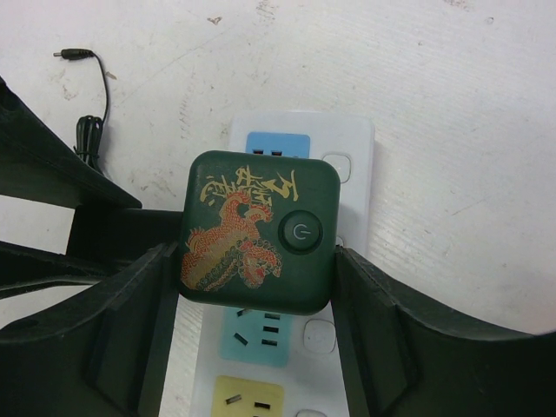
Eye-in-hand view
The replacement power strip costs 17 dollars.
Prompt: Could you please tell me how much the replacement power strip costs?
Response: The replacement power strip costs 17 dollars.

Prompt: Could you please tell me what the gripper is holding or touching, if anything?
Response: The gripper is holding a dark green, rounded square object with a reddish-orange dragon design, gold characters and a round power button.

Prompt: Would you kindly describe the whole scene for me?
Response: Dark gripper fingers hold a green, rounded square object decorated with a dragon above a white power strip with blue, teal and yellow socket sections. To the left, a black cable with a barrel-shaped connector lies near some dark, angular parts. Everything is set against a pale, slightly marked surface.

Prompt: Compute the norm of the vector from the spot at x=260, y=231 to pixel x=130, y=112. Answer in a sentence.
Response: In the real scene, the spot at x=260, y=231 and pixel x=130, y=112 are separated by 19.4 cm, point to point.

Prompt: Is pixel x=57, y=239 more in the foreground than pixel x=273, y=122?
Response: no

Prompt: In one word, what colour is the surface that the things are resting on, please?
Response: White

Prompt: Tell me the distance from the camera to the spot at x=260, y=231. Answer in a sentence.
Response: The spot at x=260, y=231 lies at roughly 13.2 cm from the camera.

